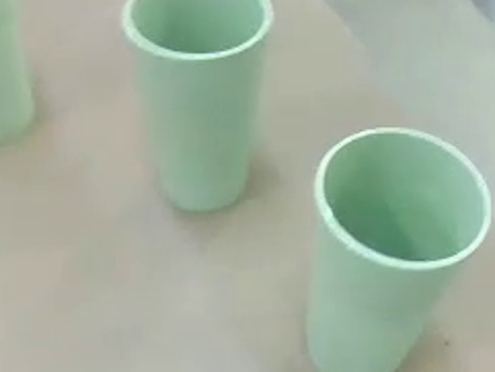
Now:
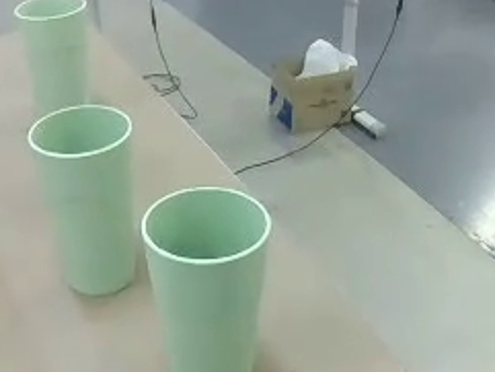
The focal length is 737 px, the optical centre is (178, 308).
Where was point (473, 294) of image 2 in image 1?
out of view
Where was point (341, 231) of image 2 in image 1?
[398, 45]
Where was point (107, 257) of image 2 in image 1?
[218, 170]
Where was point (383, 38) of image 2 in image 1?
out of view
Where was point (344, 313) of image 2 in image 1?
out of view
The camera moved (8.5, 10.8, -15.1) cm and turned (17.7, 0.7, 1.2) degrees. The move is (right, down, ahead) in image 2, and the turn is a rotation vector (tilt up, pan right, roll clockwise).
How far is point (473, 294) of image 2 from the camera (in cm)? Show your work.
In image 1: out of view, so can't triangulate
Depth by eye ≈ 202.8 cm
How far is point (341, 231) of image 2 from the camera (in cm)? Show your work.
In image 1: (398, 45)
Lens distortion: too large to triangulate
Depth by eye ≈ 227.3 cm
